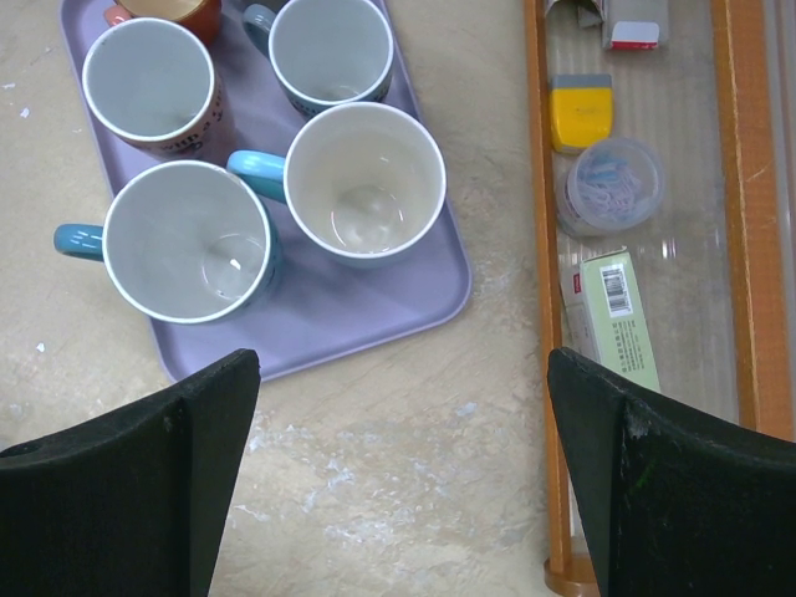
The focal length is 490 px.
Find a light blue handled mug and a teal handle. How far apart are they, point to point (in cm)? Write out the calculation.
Light blue handled mug: pixel (330, 49), depth: about 30.6 cm
Teal handle: pixel (72, 239), depth: about 24.9 cm
Gap across the image: about 17.8 cm
Depth gap = 30.6 - 24.9 = 5.7 cm
Total distance = sqrt(gap across the image^2 + depth gap^2) = sqrt(17.8^2 + 5.7^2) = 18.7 cm
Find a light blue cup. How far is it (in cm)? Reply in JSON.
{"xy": [361, 177], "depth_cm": 32.7}
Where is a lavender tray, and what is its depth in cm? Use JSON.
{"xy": [330, 311], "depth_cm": 34.6}
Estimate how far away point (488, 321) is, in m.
0.358
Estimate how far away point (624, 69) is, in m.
0.374
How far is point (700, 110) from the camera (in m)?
0.377
